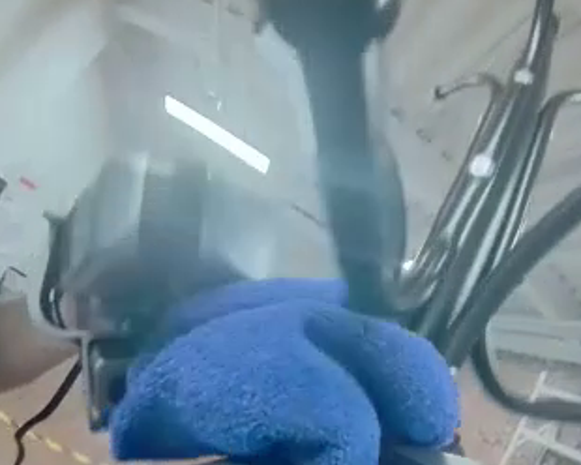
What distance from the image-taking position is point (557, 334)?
212.5 cm

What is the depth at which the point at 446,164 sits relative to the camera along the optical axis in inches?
81.30

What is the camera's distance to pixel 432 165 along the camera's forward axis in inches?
80.75

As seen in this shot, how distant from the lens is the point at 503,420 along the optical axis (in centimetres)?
220.1

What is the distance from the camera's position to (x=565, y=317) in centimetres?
197.4

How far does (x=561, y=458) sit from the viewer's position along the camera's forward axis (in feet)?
4.201

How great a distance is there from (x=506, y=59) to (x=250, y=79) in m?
1.707

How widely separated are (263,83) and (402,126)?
107.5cm

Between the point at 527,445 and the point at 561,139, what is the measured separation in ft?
9.575

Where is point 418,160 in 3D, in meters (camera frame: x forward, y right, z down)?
(2.049, 0.948, -0.586)

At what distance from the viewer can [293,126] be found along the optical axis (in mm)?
3029

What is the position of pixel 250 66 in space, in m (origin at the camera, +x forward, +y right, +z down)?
(2.064, -0.323, -1.213)

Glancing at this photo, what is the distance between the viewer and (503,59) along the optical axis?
1202 mm

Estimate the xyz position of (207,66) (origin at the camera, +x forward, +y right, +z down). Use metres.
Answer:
(2.937, -0.903, -1.739)

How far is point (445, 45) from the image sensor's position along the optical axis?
139.4cm
